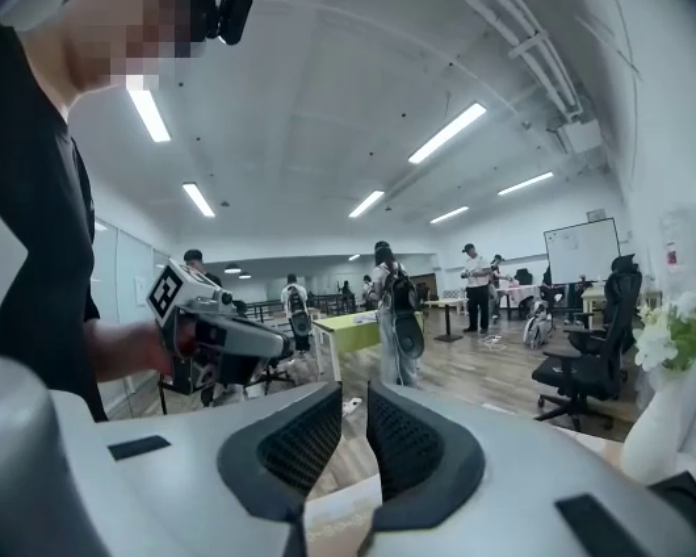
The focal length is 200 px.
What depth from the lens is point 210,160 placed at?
291.6 cm

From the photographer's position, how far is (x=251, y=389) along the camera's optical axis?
2.124 meters

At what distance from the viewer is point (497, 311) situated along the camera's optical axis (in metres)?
4.163

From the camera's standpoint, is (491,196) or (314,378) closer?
(314,378)

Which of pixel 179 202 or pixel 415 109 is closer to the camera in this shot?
pixel 415 109

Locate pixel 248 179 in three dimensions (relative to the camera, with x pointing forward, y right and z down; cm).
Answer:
(371.5, -208.4, -210.0)

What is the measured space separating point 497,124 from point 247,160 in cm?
439.9

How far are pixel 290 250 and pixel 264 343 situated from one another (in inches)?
201.59

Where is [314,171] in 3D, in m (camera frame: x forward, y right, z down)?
(3.841, -0.697, -2.230)

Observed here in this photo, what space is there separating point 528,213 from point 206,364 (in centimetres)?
624.1

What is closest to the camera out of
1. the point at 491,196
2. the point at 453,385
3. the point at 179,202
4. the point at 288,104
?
the point at 453,385

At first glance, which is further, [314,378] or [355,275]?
[355,275]

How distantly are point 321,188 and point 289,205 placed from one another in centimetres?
100.7

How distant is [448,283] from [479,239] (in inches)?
66.95

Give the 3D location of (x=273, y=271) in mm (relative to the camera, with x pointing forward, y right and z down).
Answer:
(5444, -2104, -212)

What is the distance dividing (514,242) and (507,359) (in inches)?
153.13

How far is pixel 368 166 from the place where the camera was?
378.1 centimetres

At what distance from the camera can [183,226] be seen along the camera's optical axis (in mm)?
3992

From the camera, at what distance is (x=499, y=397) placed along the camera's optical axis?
1.368 meters

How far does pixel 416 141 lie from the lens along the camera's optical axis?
3062 mm

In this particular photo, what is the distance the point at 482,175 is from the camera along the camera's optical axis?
151.24 inches

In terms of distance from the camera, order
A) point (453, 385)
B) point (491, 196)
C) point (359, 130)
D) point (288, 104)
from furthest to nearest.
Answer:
point (491, 196) > point (359, 130) > point (288, 104) > point (453, 385)

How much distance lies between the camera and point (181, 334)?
193 mm
